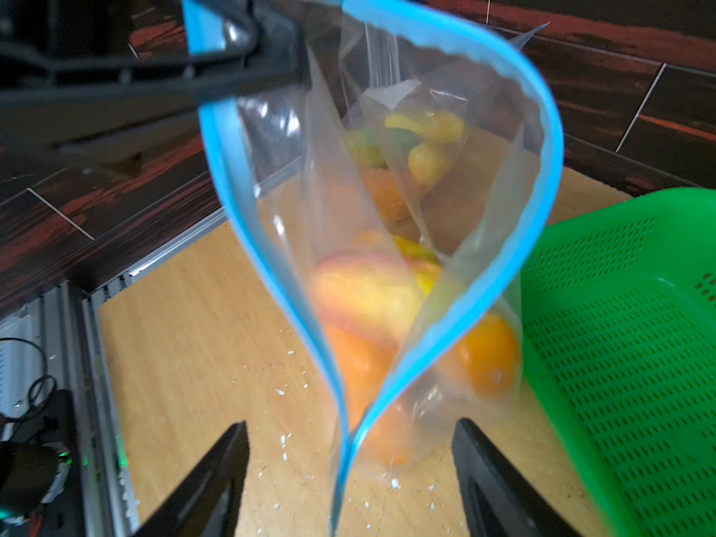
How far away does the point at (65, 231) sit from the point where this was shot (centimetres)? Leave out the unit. 46.9
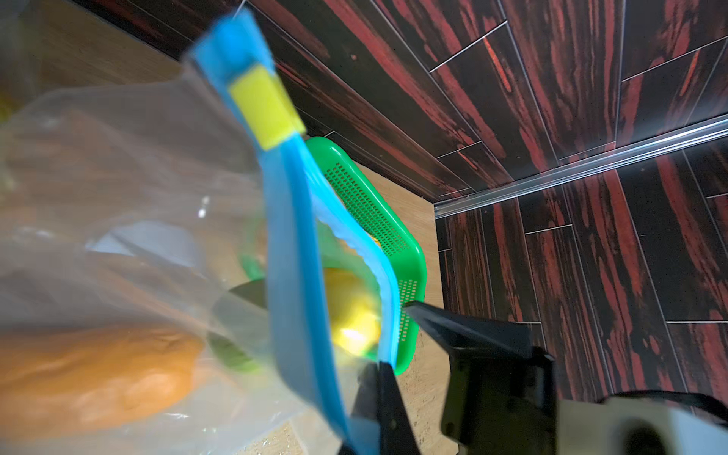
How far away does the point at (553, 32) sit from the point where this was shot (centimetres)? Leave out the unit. 33.3
